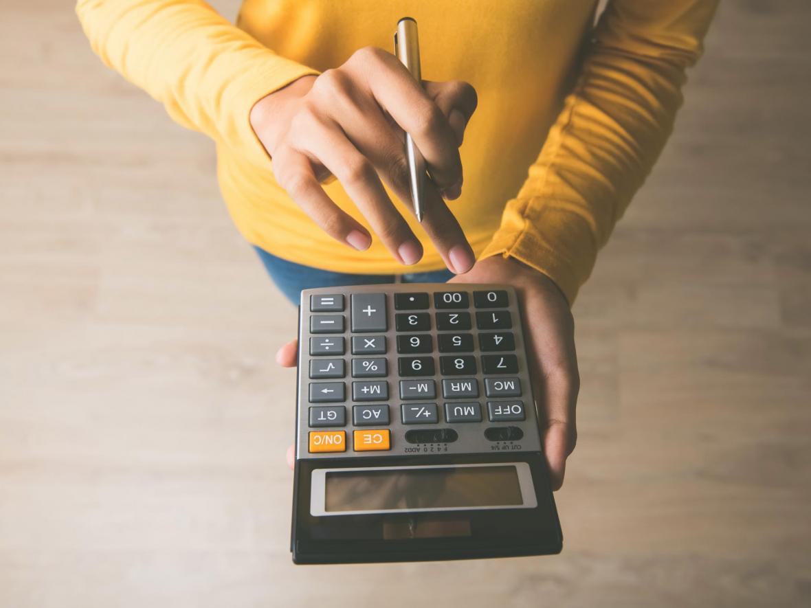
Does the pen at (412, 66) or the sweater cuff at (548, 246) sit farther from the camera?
The sweater cuff.
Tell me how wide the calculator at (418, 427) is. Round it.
Roughly 16 cm.
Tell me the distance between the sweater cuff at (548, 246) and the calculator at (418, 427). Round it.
Roughly 16 cm.
